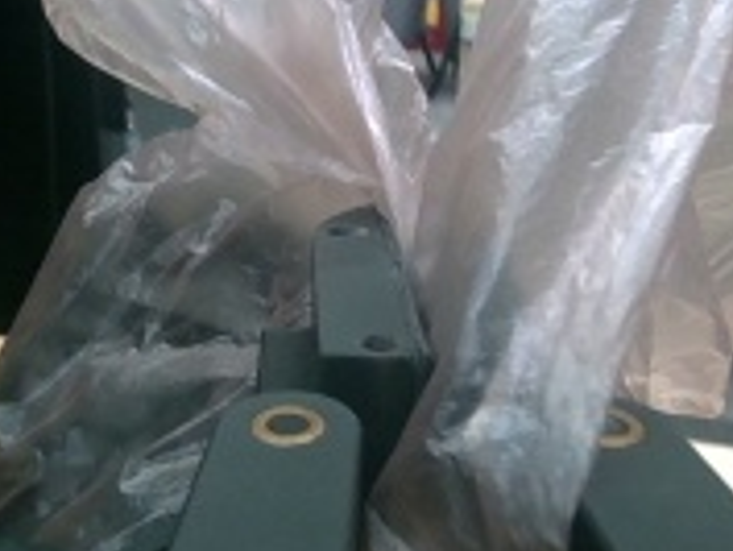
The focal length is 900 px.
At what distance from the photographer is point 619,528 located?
0.065 m

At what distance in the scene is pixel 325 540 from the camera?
0.060 meters

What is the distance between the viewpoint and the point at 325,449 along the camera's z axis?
6.9 centimetres

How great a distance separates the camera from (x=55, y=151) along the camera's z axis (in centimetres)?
146.4

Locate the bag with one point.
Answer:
(565, 209)

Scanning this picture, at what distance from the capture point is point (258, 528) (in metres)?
0.061

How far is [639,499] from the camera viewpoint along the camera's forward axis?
6.8cm

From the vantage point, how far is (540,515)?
70 mm
